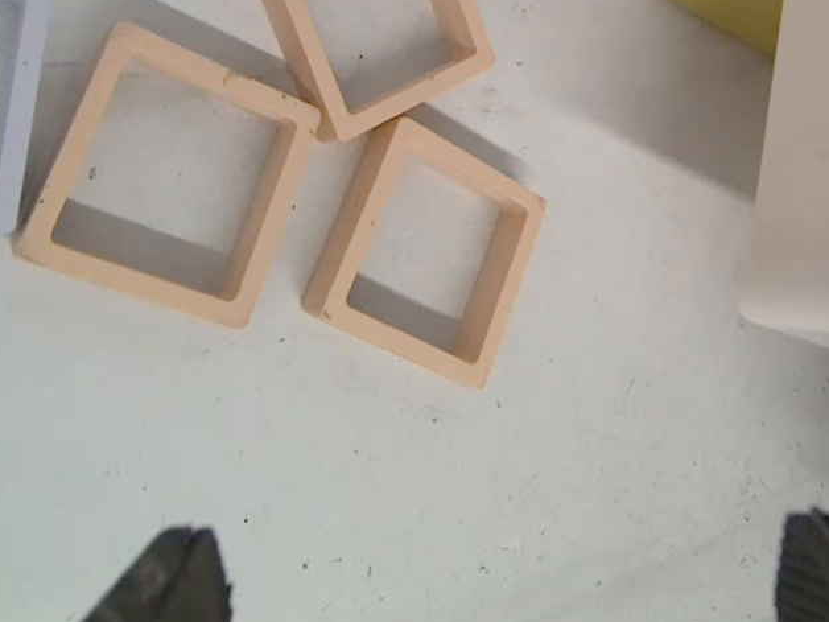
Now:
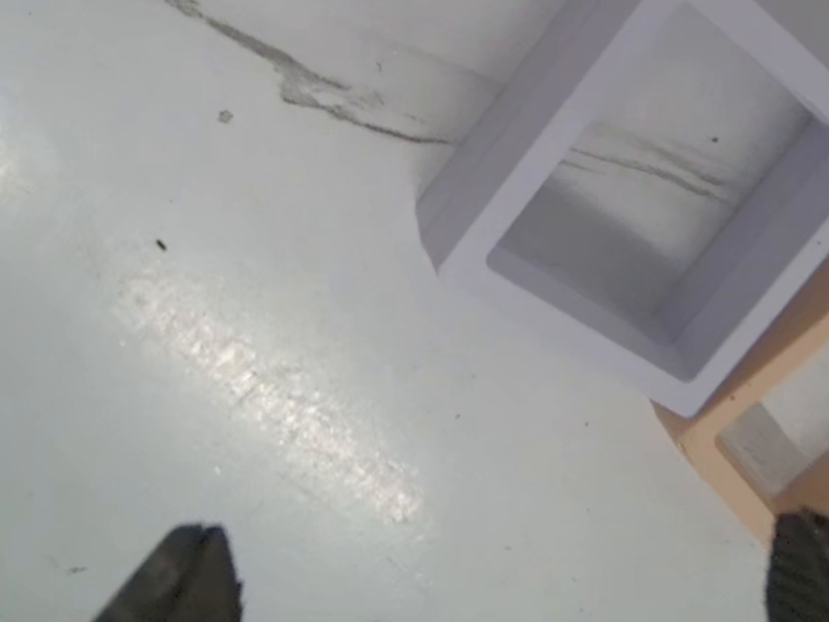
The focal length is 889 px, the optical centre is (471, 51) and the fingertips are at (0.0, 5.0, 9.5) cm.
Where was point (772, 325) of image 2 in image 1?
[33, 140]
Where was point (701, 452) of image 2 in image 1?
[47, 253]
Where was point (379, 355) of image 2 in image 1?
out of view
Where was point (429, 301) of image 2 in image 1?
out of view
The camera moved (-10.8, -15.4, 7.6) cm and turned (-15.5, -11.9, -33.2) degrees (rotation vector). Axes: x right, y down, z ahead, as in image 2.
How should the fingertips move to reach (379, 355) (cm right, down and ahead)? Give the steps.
In image 1: out of view, so can't triangulate
Depth ≈ 18.3 cm
Right of the camera ≈ -1.9 cm
Down from the camera ≈ 5.9 cm
From the fingertips = (right, down, depth) − fingertips = (-1.9, 5.9, 18.3) − (0.0, 5.0, 9.5) = (-1.9, 0.9, 8.8) cm
Between the fingers? no
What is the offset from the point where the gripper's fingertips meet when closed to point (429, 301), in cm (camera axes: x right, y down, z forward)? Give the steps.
In image 1: out of view, so can't triangulate
Depth ≈ 18.2 cm
Right of the camera ≈ -0.9 cm
Down from the camera ≈ 4.8 cm
From the fingertips = (right, down, depth) − fingertips = (-0.9, 4.8, 18.2) − (0.0, 5.0, 9.5) = (-0.9, -0.2, 8.7) cm
Between the fingers? no
